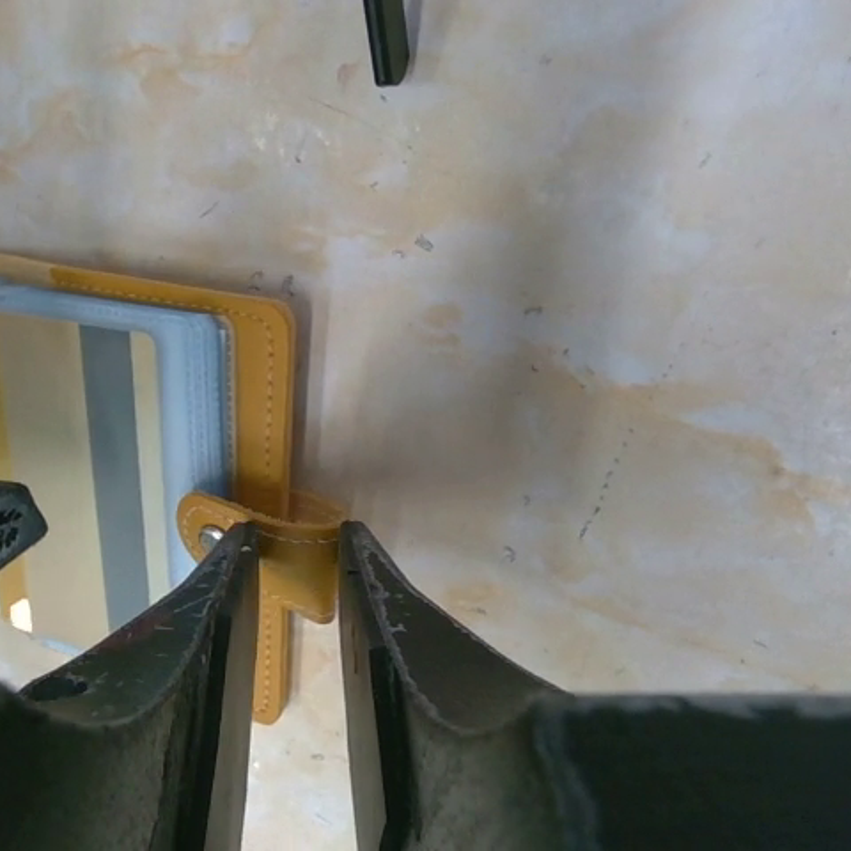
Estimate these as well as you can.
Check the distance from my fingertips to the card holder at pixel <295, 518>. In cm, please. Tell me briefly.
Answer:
Measured at the fingertips, my distance to the card holder at pixel <295, 518> is 1.2 centimetres.
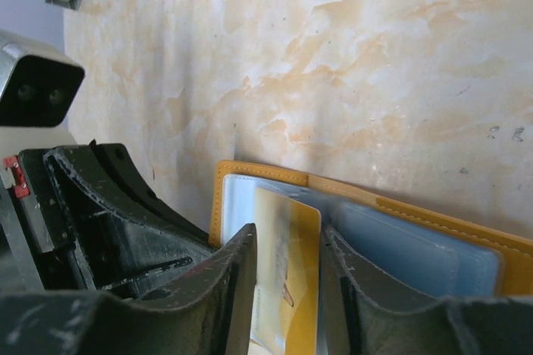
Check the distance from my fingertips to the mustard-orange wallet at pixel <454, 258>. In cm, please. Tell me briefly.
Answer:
Measured at the fingertips, my distance to the mustard-orange wallet at pixel <454, 258> is 7.1 centimetres.
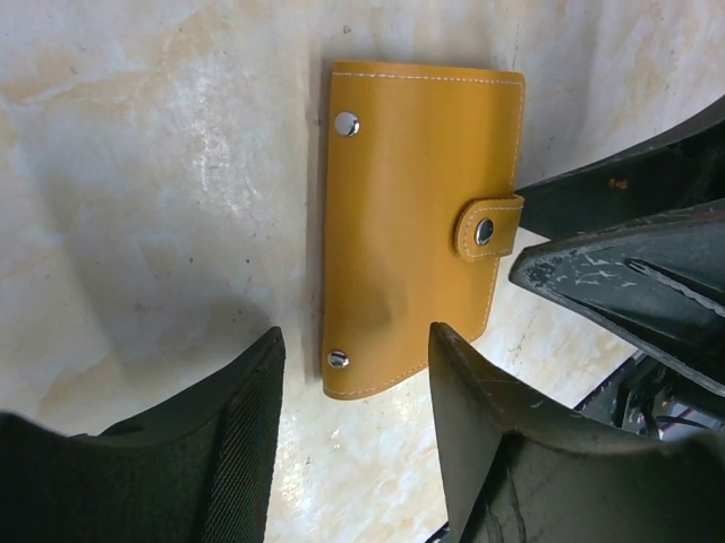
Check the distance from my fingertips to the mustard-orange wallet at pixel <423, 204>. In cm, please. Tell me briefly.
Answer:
Measured at the fingertips, my distance to the mustard-orange wallet at pixel <423, 204> is 4.5 centimetres.
